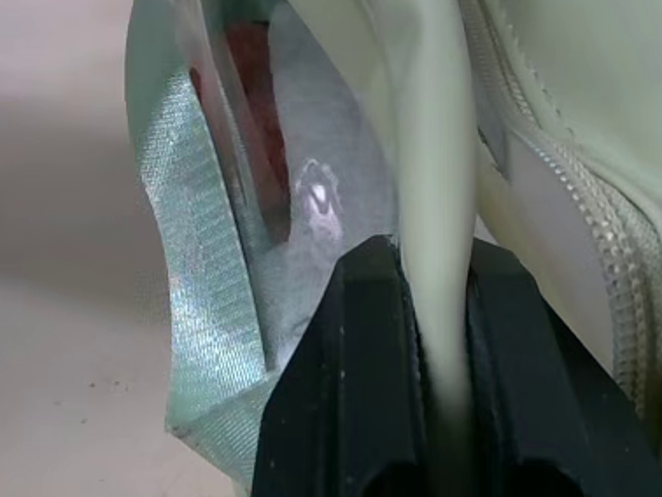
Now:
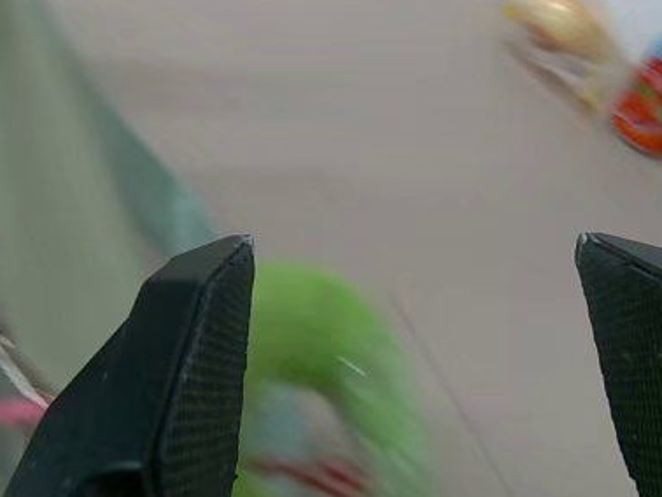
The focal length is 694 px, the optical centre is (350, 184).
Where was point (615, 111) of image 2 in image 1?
out of view
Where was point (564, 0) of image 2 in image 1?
out of view
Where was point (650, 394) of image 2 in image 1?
on the gripper
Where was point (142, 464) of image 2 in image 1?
on the gripper
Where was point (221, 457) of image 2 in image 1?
on the gripper
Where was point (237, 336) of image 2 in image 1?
on the gripper
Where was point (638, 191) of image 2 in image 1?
out of view
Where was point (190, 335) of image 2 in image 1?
on the gripper
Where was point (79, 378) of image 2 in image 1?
on the gripper
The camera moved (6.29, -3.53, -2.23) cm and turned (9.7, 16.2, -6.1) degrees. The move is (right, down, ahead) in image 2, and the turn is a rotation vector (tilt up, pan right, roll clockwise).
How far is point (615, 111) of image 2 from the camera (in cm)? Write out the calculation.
Match in image 1: out of view, so can't triangulate
Depth ~ 53.0 cm
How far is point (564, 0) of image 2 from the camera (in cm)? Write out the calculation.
Match in image 1: out of view, so can't triangulate
Depth ~ 59.8 cm
